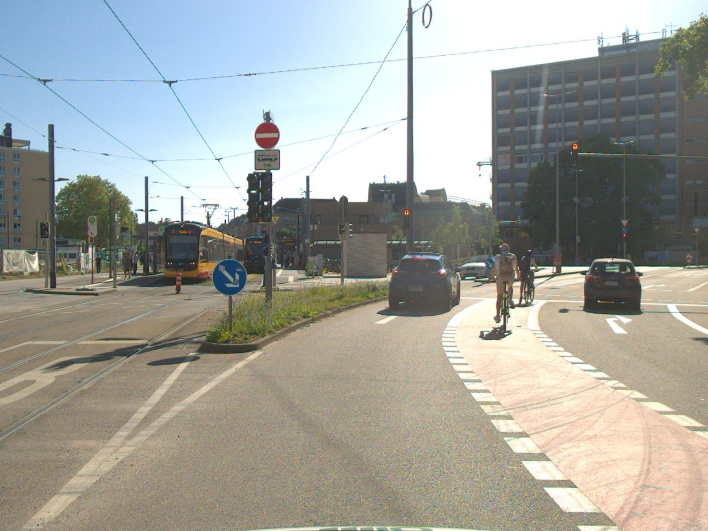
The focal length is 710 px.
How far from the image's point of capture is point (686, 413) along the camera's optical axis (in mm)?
7433

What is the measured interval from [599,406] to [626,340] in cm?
678

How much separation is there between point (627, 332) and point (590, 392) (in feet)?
24.1

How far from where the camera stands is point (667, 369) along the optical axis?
34.1ft

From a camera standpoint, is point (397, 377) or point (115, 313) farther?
point (115, 313)

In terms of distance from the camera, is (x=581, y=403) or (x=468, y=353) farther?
(x=468, y=353)

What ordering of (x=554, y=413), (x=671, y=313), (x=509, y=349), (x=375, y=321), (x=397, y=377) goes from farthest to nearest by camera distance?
1. (x=671, y=313)
2. (x=375, y=321)
3. (x=509, y=349)
4. (x=397, y=377)
5. (x=554, y=413)

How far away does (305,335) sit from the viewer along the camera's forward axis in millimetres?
13606

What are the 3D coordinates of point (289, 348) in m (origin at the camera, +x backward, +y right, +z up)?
(-11.82, -1.06, -1.31)

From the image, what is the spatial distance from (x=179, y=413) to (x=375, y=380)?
2.77 meters

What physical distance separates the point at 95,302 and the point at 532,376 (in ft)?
62.2

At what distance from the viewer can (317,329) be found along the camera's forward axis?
48.8 ft

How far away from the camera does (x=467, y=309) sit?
69.1ft

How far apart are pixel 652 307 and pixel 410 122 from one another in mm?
12198

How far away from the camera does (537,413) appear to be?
7443 mm

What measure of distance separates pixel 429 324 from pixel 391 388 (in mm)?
7896

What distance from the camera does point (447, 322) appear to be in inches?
666

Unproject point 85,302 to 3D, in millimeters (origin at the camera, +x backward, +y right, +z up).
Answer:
(-24877, -9417, -1224)

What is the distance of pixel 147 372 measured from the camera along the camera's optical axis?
30.8 feet

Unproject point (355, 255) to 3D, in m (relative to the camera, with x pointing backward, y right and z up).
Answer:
(-48.23, 0.10, 0.62)

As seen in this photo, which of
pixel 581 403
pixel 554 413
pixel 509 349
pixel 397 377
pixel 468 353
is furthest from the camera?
pixel 509 349

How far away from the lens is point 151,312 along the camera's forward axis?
19.9 metres

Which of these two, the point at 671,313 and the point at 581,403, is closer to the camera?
the point at 581,403
